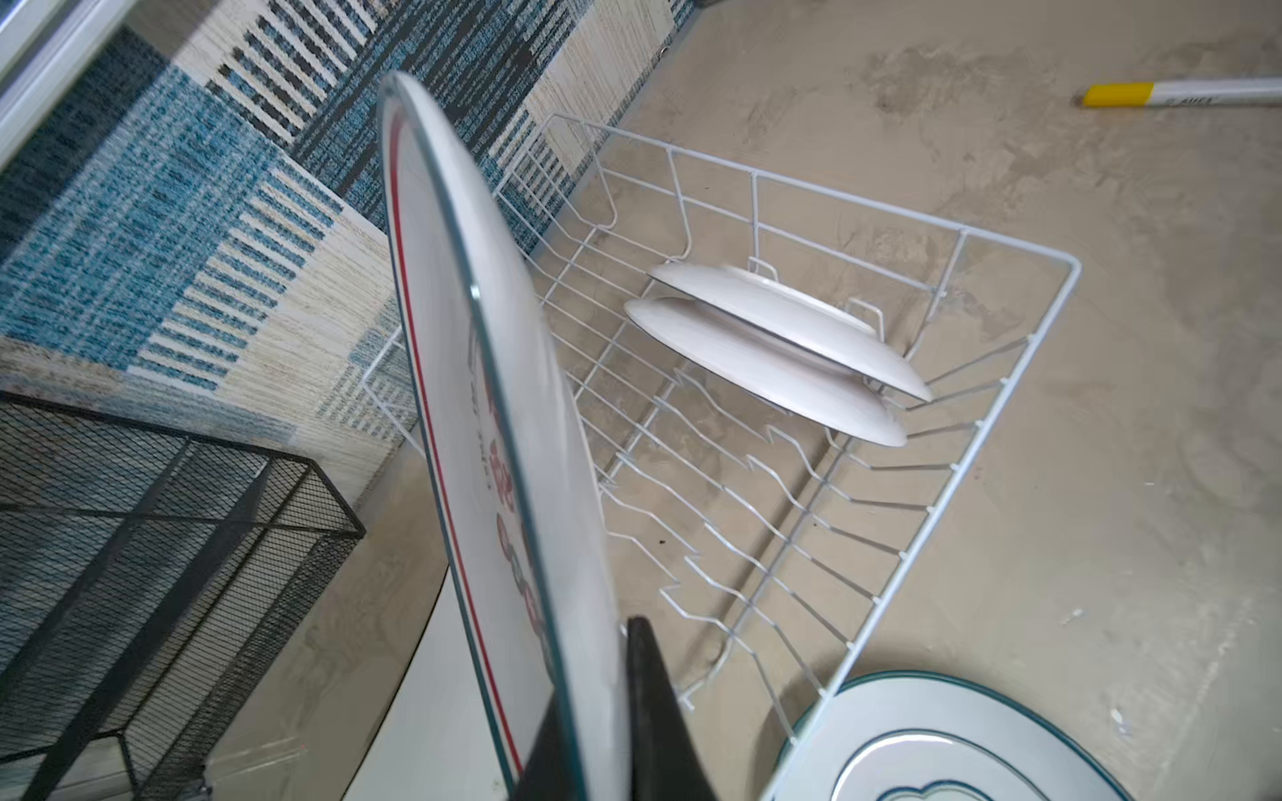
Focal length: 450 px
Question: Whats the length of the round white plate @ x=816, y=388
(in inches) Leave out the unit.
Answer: 7

